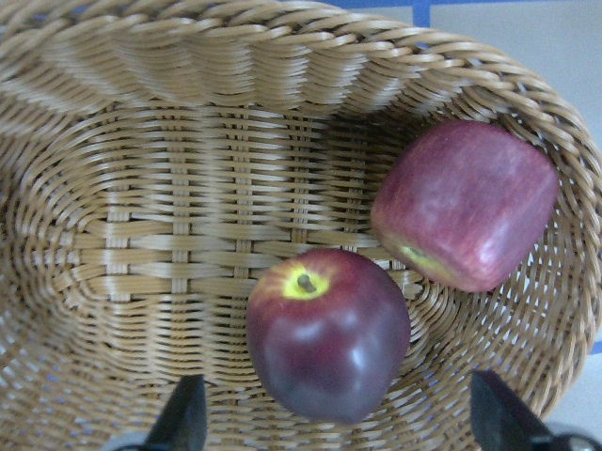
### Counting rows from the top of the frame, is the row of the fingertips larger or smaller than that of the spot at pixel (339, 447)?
smaller

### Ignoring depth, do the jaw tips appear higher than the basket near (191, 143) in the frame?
nope

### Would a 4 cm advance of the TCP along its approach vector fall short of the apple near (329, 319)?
nope

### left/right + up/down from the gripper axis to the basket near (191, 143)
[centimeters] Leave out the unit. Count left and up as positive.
[7.1, 9.4]

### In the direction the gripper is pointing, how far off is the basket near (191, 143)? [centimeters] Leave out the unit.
7.7

